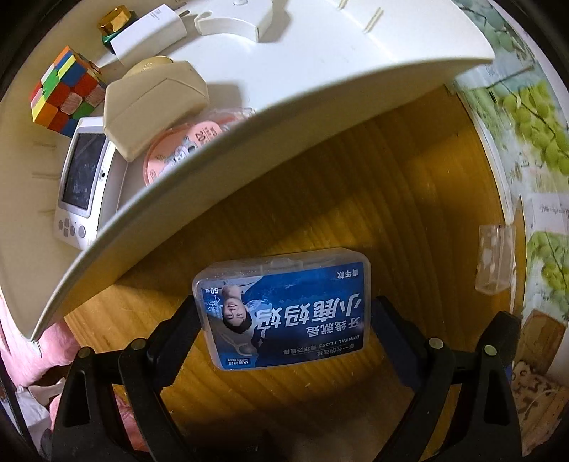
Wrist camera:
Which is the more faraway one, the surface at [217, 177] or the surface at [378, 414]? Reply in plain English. Farther: the surface at [378, 414]
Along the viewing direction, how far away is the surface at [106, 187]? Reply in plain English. Maybe 3.7in.
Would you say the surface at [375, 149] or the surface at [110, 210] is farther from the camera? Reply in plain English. Looks like the surface at [375, 149].
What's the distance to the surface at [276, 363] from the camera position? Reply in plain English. Looks like 4.0in.
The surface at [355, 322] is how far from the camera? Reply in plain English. That's 4.1in.
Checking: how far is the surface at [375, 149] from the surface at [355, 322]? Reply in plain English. 4.2in or so.
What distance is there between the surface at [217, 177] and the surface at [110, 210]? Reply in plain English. Roughly 3.8in.
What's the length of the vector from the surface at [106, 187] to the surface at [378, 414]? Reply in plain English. That's roughly 11.8in.
